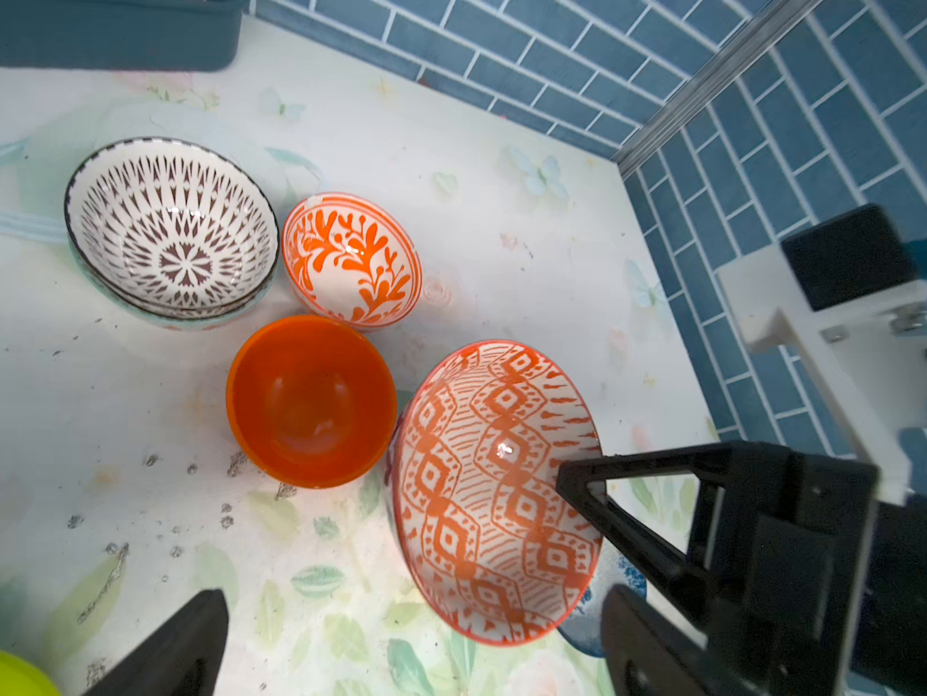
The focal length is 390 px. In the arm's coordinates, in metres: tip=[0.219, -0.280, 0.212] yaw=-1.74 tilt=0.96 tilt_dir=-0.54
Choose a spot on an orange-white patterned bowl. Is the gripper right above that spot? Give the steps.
Orange-white patterned bowl: at (500, 549)
Spot straight below the gripper: (272, 566)
Offset right in the picture ≈ 0.088 m
Offset up in the picture ≈ 0.009 m
Picture right, in the arm's axes = (cos(yaw), sin(yaw)) = (cos(-1.74), sin(-1.74)) = (-0.168, -0.986)
Picture up, in the arm's axes = (-sin(yaw), cos(yaw)) = (0.986, -0.168)
Move = offset right × picture right + offset up × picture up = 0.088 × (-0.168, -0.986) + 0.009 × (0.986, -0.168) = (-0.006, -0.088) m
Goal = tip + move = (0.219, -0.280) + (-0.006, -0.088) = (0.213, -0.368) m
Distance to move = √((-0.006)² + (-0.088)²) = 0.088 m
Lined up (within 0.02 m)? 0.088 ≥ 0.02, so no
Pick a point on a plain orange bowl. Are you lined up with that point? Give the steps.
Plain orange bowl: at (310, 380)
Spot straight below the gripper: (272, 566)
Offset right in the picture ≈ 0.007 m
Offset up in the picture ≈ 0.119 m
Picture right, in the arm's axes = (cos(yaw), sin(yaw)) = (cos(-1.74), sin(-1.74)) = (-0.168, -0.986)
Picture up, in the arm's axes = (-sin(yaw), cos(yaw)) = (0.986, -0.168)
Move = offset right × picture right + offset up × picture up = 0.007 × (-0.168, -0.986) + 0.119 × (0.986, -0.168) = (0.116, -0.027) m
Goal = tip + move = (0.219, -0.280) + (0.116, -0.027) = (0.335, -0.307) m
Distance to move = √(0.116² + (-0.027)²) = 0.119 m
Lined up (within 0.02 m)? 0.119 ≥ 0.02, so no
